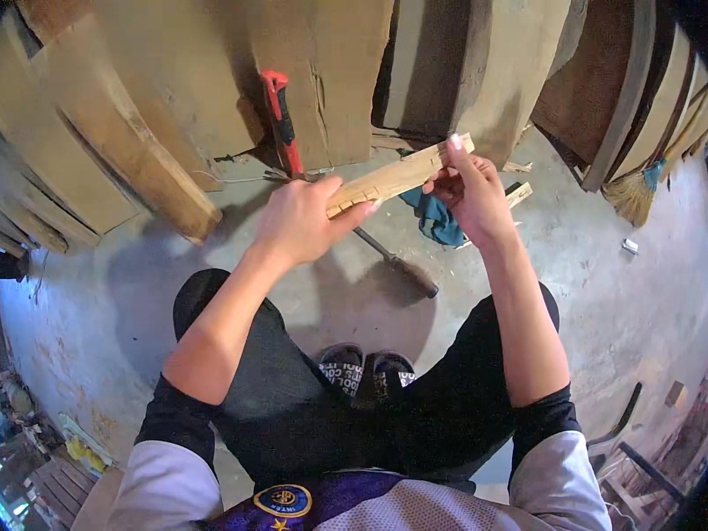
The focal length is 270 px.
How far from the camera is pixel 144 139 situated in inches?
13.55

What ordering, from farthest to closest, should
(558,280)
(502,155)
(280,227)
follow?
(558,280) > (502,155) > (280,227)

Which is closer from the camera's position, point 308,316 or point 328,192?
point 328,192

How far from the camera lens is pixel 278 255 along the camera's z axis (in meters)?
0.274

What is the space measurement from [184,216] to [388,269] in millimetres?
507

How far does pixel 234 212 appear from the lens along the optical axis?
697 mm

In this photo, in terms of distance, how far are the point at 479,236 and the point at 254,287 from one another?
24.9cm

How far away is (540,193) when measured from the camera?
64.5 centimetres

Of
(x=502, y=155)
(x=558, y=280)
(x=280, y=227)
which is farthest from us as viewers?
(x=558, y=280)

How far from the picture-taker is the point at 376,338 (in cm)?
68.7

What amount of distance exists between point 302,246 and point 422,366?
0.541 m

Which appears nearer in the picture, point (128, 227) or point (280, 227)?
point (280, 227)

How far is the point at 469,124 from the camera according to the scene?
1.563 feet

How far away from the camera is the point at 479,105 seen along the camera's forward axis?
1.390ft

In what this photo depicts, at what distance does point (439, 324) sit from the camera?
678 millimetres

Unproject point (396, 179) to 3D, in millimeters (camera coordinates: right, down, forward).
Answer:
(46, -90, 278)

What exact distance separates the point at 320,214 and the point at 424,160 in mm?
124

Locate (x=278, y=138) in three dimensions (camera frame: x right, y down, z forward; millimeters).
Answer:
(-159, -272, 523)

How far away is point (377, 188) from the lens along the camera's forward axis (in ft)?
0.929

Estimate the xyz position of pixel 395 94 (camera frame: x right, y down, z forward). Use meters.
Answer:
(0.097, -0.377, 0.513)

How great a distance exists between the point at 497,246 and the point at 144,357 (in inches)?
41.34

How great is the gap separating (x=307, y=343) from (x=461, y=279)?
43.4 centimetres

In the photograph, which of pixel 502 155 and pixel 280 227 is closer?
pixel 280 227
